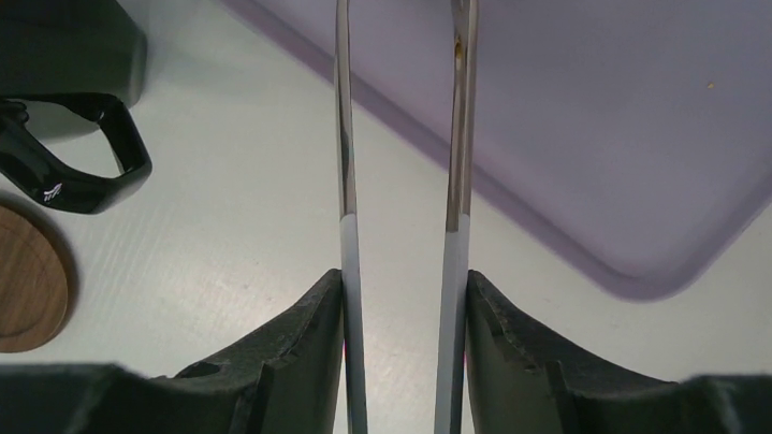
Prompt: Does aligning the hand with the dark wooden coaster at (10, 276) involve moving right? Write 1 for yes and 0 for no.
Response: 0

Prompt: How far is the dark wooden coaster at (10, 276) beyond where the jaws currently end, along the gripper axis? Answer in a sentence.
Response: It's 0.053 metres.

Prompt: My fingers vs the lilac tray at (670, 83): how far apart, left to right? Tell me briefly.
Response: 0.125 metres right.

Prompt: What's the remaining forward stroke to the lilac tray at (670, 83)? Tell me briefly.
Response: Estimated 0.108 metres.

